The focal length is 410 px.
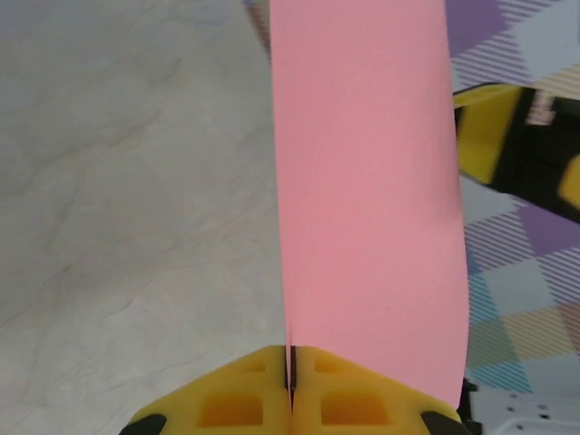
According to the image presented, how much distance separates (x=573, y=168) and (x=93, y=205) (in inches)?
12.29

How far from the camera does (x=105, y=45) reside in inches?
15.27

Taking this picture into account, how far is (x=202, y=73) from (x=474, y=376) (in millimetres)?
717

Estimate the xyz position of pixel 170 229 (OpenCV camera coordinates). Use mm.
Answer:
(-112, 12, 377)

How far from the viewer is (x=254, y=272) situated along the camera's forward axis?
458 millimetres

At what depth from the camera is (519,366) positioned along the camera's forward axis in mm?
719

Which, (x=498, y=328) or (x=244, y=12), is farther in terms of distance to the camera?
(x=498, y=328)

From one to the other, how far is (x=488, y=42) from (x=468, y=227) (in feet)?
0.980

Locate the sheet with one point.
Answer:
(366, 173)

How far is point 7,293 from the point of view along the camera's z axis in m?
0.249

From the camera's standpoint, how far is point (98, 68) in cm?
37.1

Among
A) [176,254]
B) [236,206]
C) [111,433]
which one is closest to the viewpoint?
[111,433]

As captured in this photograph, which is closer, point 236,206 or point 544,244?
point 236,206

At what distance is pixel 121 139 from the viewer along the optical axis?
1.198 feet

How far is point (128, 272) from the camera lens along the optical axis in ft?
1.066

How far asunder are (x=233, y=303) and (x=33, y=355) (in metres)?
0.193

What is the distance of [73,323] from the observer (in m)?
0.276

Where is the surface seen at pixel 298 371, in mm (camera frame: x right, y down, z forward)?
(2, 29, 76)
